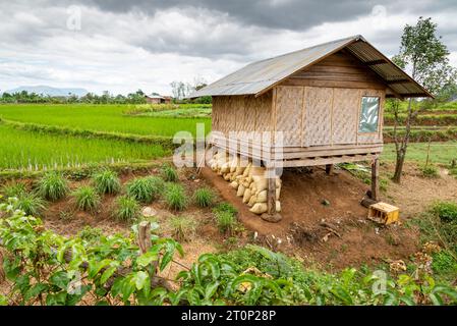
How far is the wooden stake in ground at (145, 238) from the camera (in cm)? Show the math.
Edges: (143, 220), (145, 252)
Real size ≈ 26.3 cm
Apparent size = √((145 − 143)² + (252 − 220)²) = 32 px
Focal length ≈ 310 px
Distance from the camera = focal length × real size / apparent size = 310 × 26.3 / 32 = 254.8 cm
